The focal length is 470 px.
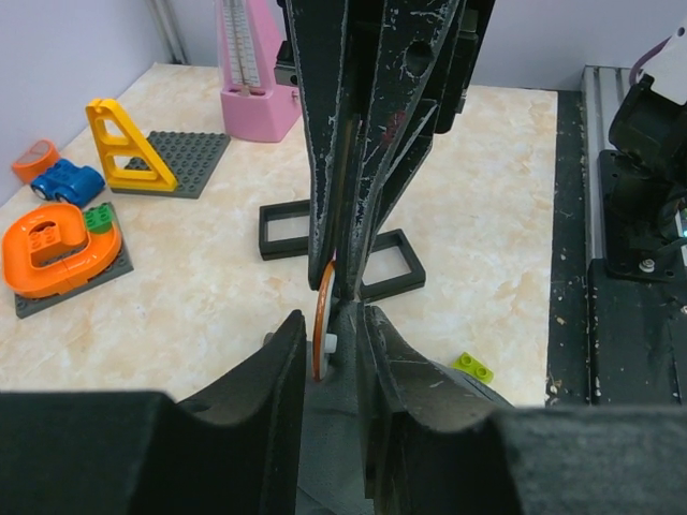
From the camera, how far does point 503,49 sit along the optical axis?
0.729 metres

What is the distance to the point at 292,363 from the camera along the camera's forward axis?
10.8 centimetres

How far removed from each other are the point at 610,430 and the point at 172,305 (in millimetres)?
503

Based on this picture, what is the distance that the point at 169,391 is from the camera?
1.403 feet

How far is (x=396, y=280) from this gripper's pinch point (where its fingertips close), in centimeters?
32.1

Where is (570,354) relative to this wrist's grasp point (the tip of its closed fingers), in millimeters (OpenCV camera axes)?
(210, 70, 277)

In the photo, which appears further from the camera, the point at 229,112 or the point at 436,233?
the point at 229,112

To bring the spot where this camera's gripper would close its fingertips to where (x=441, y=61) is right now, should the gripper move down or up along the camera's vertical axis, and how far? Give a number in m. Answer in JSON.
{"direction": "up", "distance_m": 0.084}

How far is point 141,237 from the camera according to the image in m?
0.564

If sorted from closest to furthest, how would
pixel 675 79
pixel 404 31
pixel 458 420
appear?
pixel 458 420 → pixel 404 31 → pixel 675 79

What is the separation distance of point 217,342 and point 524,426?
0.450 m

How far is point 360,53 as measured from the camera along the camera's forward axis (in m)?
0.133

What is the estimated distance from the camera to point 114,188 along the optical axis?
2.042ft

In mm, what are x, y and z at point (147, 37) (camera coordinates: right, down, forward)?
(-363, -408, 845)

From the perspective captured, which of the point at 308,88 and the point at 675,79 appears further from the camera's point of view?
the point at 675,79

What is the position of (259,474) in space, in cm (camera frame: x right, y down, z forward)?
(-1.3, 3.2, 6.8)

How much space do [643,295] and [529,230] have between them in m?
0.127

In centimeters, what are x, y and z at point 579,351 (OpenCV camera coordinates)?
(21.6, 8.6, 42.8)

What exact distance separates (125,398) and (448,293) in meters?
0.453

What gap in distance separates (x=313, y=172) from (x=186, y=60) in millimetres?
896

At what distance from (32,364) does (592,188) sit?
638mm

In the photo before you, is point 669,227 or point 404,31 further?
point 669,227

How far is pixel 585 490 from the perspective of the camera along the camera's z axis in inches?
1.20

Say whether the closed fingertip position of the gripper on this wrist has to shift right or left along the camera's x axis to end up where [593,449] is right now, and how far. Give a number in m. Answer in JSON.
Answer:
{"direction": "right", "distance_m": 0.020}

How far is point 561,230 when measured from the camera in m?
0.522

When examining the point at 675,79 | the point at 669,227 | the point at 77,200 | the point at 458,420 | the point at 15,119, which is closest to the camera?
the point at 458,420

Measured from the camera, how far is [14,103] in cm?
62.8
